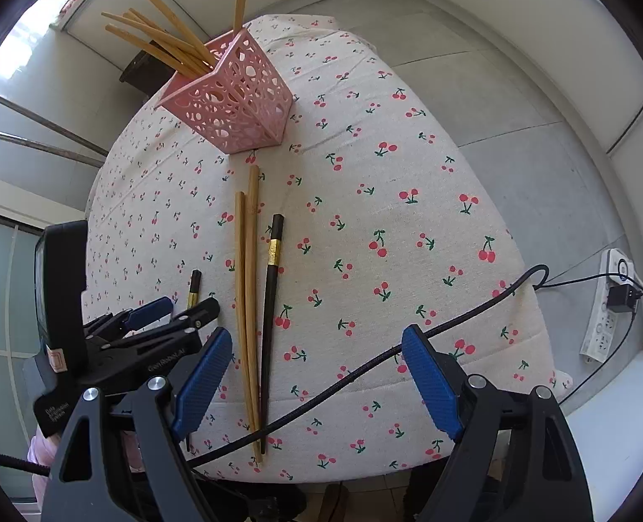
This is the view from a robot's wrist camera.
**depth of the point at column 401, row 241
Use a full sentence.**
The point at column 401, row 241 appears at a camera distance of 0.168 metres.

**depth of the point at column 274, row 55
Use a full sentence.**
The point at column 274, row 55 appears at a camera distance of 0.255 metres.

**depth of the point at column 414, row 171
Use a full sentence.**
The point at column 414, row 171 appears at a camera distance of 0.172 metres.

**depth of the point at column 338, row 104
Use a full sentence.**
The point at column 338, row 104 appears at a camera distance of 0.207 metres.

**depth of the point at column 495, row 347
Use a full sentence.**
The point at column 495, row 347 appears at a camera distance of 0.132 metres.

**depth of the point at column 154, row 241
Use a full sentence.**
The point at column 154, row 241 appears at a camera distance of 0.260 metres.

